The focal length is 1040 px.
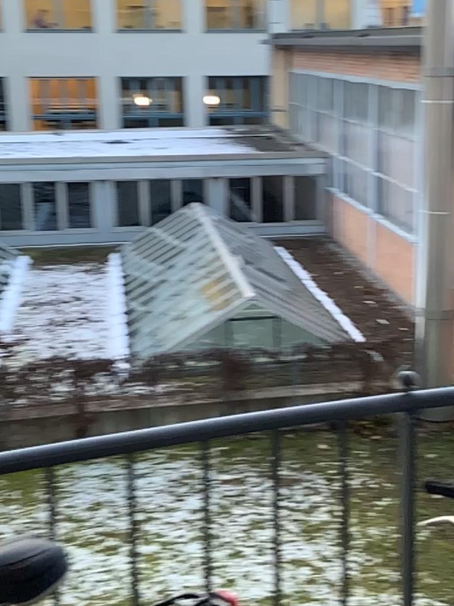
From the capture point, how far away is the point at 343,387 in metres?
1.82

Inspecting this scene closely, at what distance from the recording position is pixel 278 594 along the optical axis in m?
1.83

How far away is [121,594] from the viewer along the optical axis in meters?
1.72

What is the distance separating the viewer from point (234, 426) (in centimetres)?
175

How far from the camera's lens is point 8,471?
164cm

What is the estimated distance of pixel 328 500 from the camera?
6.04 feet

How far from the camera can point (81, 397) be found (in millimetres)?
1699
